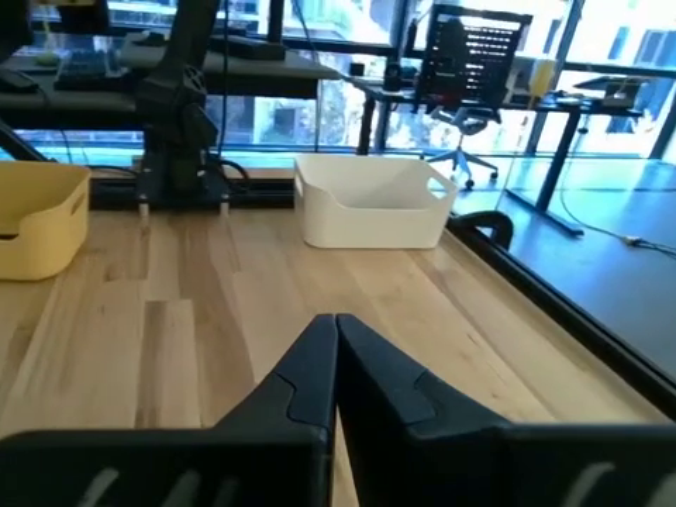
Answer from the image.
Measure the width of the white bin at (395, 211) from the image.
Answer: About 19.3 centimetres, judging by the image.
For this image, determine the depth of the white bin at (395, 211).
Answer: Maybe 55.0 centimetres.
